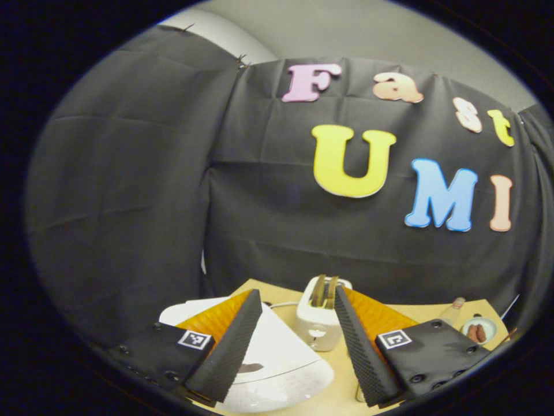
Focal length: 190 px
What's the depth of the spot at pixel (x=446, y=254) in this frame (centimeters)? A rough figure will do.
The depth is 53 centimeters.
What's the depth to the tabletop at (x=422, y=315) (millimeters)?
470 millimeters.
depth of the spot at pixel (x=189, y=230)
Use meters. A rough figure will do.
Roughly 0.82 meters from the viewpoint.
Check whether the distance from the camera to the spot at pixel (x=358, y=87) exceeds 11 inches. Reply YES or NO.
YES
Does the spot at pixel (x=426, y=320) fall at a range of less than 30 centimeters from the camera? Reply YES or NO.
NO
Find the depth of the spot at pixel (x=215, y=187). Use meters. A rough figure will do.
The spot at pixel (x=215, y=187) sits about 0.92 meters away.
